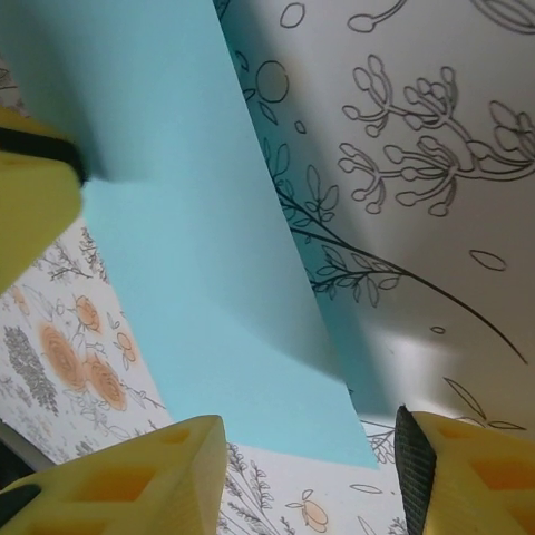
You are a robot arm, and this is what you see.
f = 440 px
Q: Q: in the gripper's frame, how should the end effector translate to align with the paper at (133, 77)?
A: Move the gripper 5 cm left and 7 cm up.
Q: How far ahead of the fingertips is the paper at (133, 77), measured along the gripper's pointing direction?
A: 6 cm.
